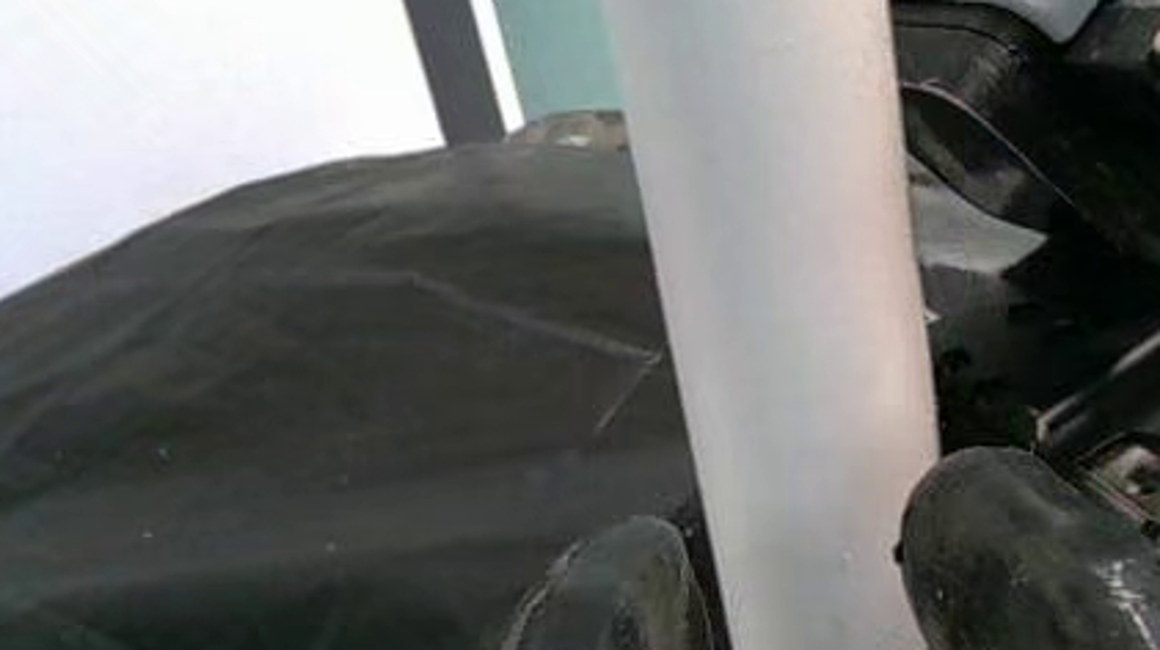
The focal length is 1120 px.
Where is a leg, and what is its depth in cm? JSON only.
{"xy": [756, 213], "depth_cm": 13.3}
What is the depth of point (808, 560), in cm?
15.1
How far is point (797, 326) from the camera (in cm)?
13.9
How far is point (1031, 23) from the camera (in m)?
0.140
